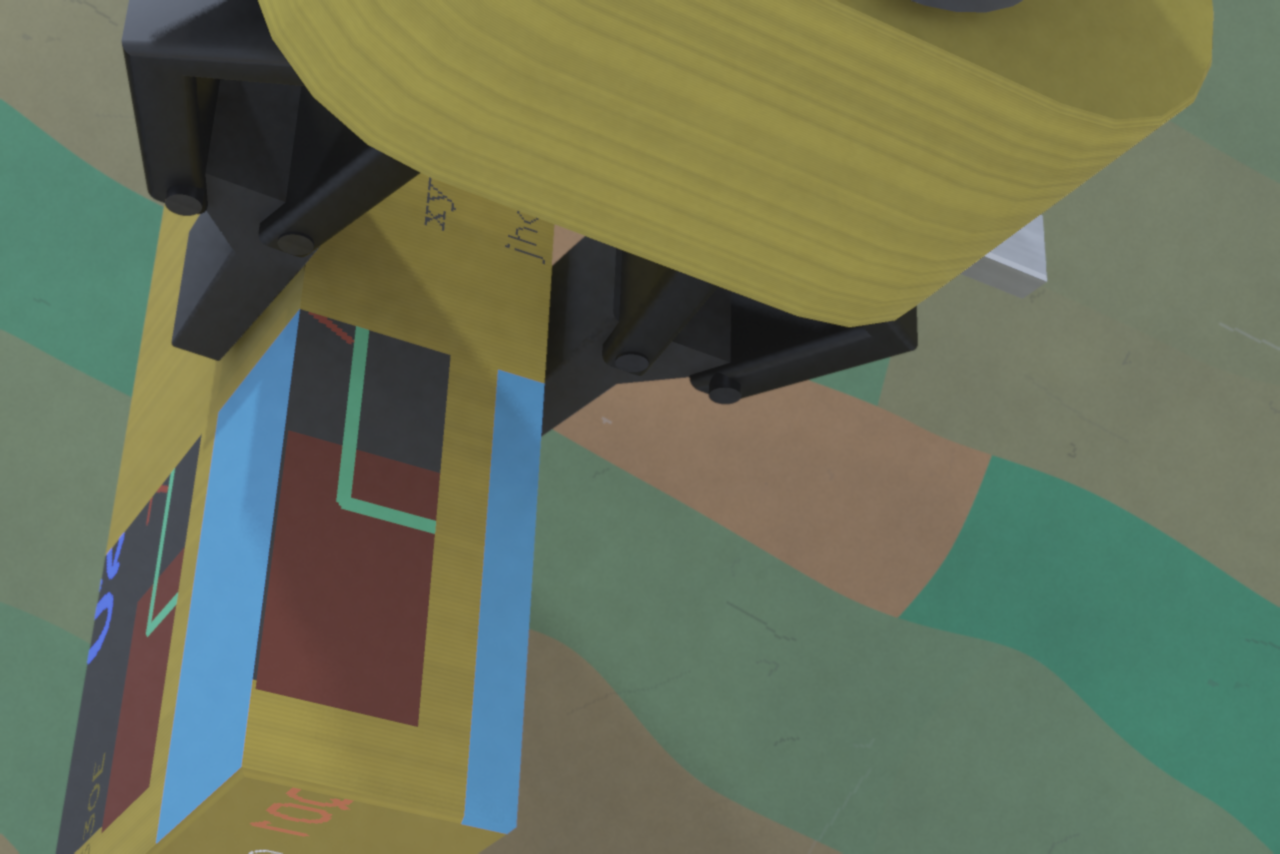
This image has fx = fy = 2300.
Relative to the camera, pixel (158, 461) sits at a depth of 0.344 m.
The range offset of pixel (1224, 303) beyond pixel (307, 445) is 0.181 m.
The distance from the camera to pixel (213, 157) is 0.283 m.
